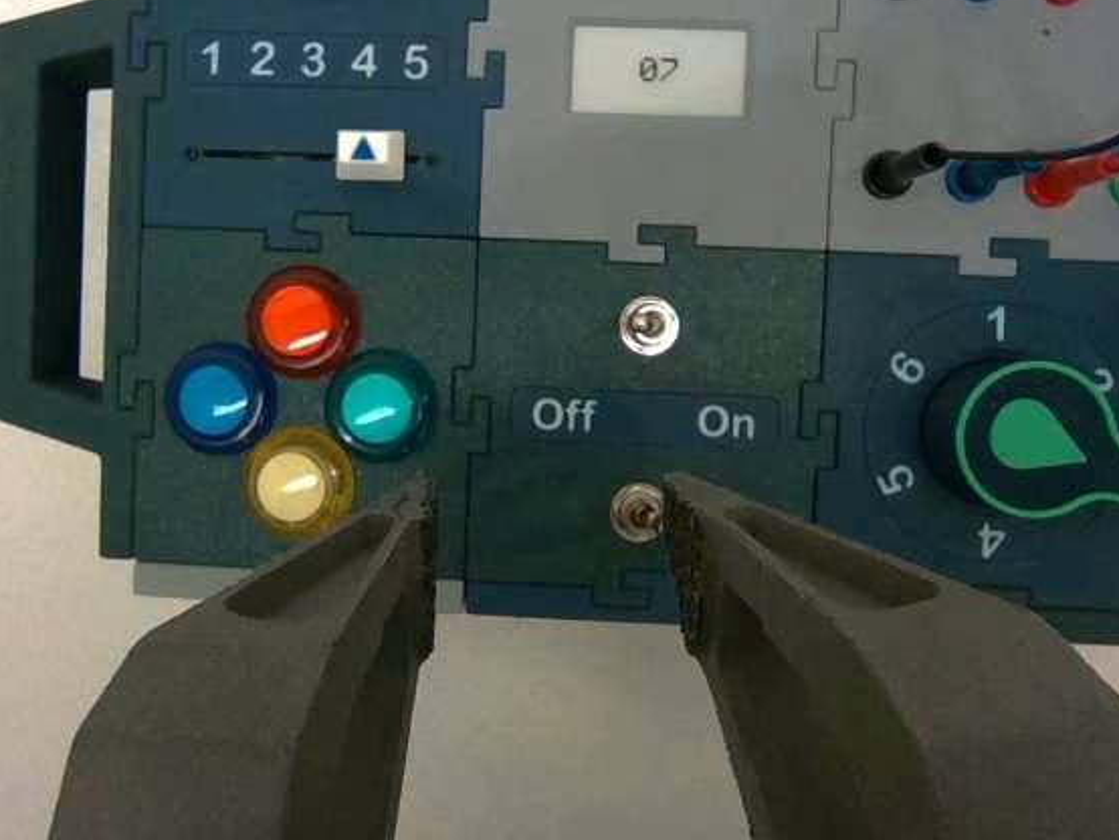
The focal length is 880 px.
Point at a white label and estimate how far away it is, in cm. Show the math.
Location: (649, 71)
Edge pixels: (571, 68), (747, 74)
Size in pixels = √((747 − 571)² + (74 − 68)²) = 176 px
Physical size ≈ 4.7 cm
Distance = focal length × physical size / size in pixels = 880 × 4.7 / 176 = 23.5 cm
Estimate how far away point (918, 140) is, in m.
0.232
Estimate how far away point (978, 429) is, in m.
0.218
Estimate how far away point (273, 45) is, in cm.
24.2
